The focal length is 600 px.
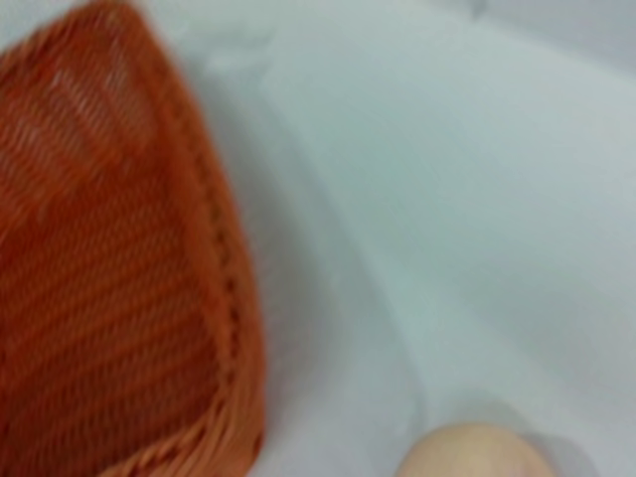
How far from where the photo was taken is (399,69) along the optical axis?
1.214ft

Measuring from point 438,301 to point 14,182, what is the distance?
0.28 m

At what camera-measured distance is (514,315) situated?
0.26 meters

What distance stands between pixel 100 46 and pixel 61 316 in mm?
159

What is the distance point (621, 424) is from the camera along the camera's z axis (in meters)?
0.23

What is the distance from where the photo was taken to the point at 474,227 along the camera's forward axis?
0.29 m

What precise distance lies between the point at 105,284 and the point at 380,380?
0.18 m

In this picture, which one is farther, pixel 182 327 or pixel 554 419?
pixel 182 327

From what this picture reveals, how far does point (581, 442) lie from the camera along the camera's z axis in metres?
0.23

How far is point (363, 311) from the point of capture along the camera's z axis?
29.0cm

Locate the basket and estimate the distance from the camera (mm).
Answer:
(119, 247), 363 mm

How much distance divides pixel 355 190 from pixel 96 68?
17.4 cm

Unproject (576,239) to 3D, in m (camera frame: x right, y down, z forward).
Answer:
(0.113, 0.000, 0.272)

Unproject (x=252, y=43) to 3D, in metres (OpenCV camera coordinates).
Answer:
(-0.052, -0.142, 0.436)

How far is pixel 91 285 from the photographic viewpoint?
0.35m

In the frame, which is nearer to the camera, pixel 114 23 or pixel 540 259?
pixel 540 259

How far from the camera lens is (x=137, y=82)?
36.3cm

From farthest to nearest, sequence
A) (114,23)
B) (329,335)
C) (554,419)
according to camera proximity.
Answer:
(114,23), (329,335), (554,419)
